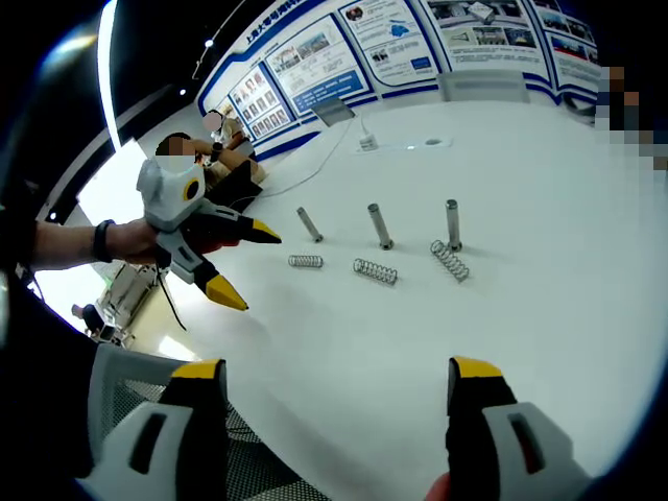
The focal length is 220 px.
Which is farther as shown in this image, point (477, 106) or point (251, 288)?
point (477, 106)

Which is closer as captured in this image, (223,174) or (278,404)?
(278,404)

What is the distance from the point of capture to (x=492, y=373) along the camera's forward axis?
7.8 cm

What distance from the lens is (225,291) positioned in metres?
0.20

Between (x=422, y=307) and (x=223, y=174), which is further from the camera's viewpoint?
(x=223, y=174)

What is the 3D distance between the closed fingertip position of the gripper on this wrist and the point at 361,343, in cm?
6.3

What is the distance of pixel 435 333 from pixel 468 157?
1.106 feet

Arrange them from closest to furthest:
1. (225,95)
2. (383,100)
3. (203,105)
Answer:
(383,100)
(225,95)
(203,105)

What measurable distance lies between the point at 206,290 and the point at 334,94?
102.93 inches

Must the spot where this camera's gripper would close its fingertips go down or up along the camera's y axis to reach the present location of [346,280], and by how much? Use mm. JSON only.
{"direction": "up", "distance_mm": 38}

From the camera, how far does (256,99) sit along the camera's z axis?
2.49 m

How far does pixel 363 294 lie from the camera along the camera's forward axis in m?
0.22

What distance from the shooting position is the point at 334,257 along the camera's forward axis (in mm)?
283

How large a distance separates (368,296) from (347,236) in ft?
0.37

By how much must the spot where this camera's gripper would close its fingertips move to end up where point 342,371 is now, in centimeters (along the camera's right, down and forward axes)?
(0.0, 3.5, 4.7)

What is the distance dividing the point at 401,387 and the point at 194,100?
18.163 ft

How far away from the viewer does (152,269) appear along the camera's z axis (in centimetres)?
301.6

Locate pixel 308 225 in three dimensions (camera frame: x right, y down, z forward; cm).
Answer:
(-4.2, -4.6, 30.3)

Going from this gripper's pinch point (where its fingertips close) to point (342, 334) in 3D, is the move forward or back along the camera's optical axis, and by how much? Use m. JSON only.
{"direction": "forward", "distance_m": 0.073}

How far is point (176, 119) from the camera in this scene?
294.8cm

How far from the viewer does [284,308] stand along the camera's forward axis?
25.5 cm

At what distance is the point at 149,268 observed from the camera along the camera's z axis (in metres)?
2.98

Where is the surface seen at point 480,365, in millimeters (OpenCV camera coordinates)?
(74, 56, 87)

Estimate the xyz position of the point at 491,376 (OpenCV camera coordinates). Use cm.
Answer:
(7.4, 5.7, 7.7)

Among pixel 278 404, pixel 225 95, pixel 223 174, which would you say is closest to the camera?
pixel 278 404

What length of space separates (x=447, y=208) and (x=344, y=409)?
0.637ft

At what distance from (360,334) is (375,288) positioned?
2.03 inches
